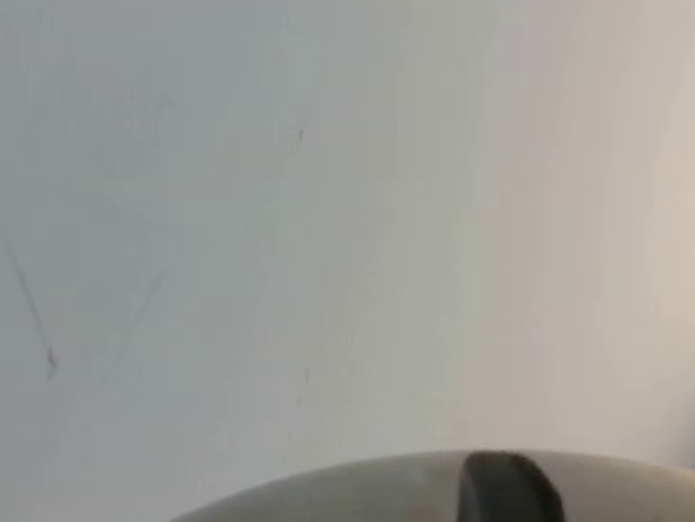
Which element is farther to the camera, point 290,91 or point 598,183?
point 598,183

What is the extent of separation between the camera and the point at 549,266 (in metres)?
0.590

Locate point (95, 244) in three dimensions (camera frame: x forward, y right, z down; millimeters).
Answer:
(395, -89, -6)

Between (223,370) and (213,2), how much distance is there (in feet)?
0.543

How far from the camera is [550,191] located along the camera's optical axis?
0.554m

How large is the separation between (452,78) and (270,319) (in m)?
0.124

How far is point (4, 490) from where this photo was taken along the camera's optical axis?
0.432 metres

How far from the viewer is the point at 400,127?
463mm

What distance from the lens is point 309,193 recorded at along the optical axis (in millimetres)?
451

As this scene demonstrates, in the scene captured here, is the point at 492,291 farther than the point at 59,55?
Yes

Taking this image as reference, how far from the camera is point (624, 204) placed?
1.967 ft

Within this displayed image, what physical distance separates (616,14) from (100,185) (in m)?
0.247

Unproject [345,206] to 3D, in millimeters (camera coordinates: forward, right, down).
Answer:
(469, -1, -23)

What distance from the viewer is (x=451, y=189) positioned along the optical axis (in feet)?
1.661

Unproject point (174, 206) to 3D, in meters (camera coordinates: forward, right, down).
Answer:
(0.409, -0.063, -0.020)

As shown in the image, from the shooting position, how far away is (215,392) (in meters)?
0.479

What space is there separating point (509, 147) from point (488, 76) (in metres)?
0.048

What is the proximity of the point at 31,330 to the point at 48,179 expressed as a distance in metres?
0.061

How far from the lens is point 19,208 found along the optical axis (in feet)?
1.207

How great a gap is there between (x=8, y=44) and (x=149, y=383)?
16.4 cm
